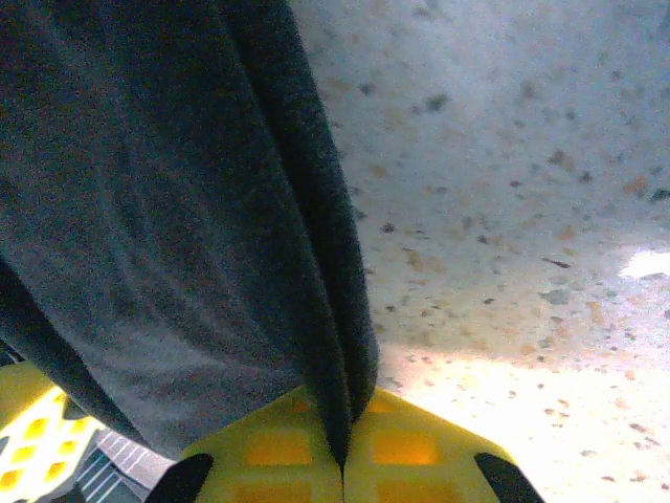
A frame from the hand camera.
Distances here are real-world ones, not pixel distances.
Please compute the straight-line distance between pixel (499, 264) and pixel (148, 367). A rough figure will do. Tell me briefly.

~14cm

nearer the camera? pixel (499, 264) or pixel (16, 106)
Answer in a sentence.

It's pixel (499, 264).

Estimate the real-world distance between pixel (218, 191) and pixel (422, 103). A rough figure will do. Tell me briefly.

approx 4cm

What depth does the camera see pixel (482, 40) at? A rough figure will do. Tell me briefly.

Somewhere near 5cm.

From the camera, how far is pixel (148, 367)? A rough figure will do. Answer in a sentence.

It's 16cm away.

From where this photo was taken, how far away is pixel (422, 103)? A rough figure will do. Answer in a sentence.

Its depth is about 6cm.

